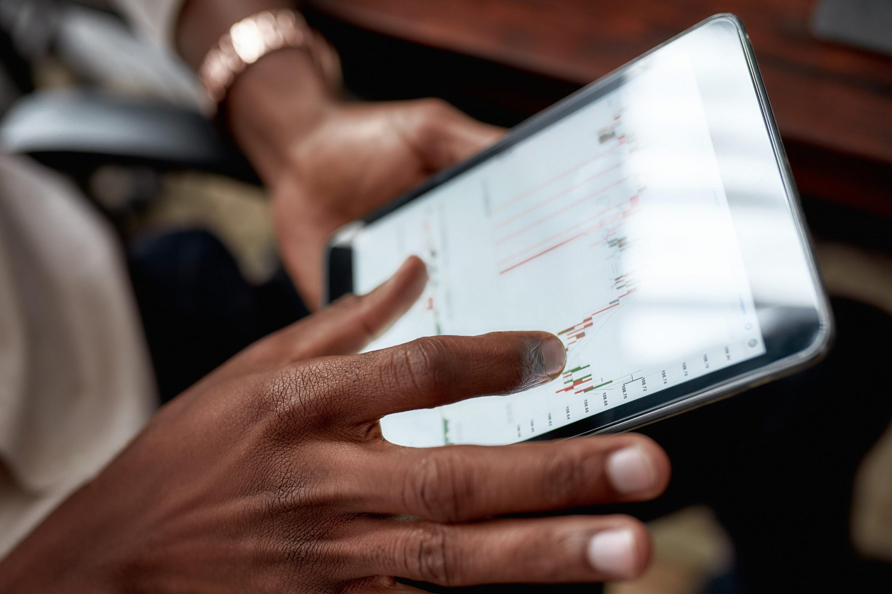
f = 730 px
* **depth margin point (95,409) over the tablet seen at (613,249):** 10.8 cm.
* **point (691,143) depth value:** 27.1 cm.
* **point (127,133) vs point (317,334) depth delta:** 11.3 cm.
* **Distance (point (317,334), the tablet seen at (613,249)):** 12.0 cm.
